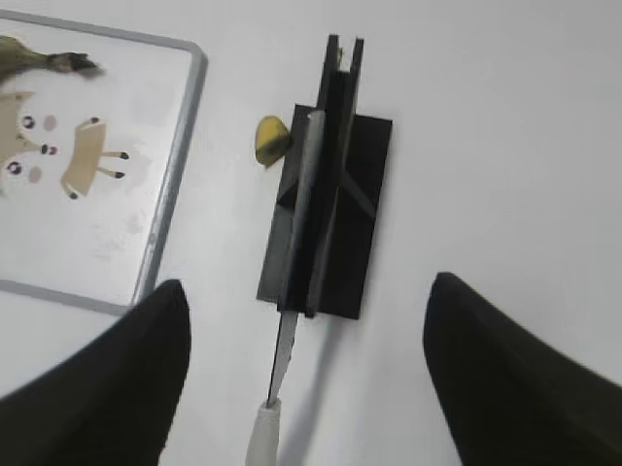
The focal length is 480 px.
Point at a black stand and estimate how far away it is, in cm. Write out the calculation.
Location: (327, 243)
Edge pixels: (306, 314), (348, 73)
Size in pixels = √((348 - 306)² + (314 - 73)²) = 245 px
True size ≈ 13.2 cm
Depth = focal length × true size / size in pixels = 480 × 13.2 / 245 = 25.9 cm
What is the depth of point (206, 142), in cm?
38.0
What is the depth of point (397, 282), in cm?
36.0
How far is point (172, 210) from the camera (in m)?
0.37
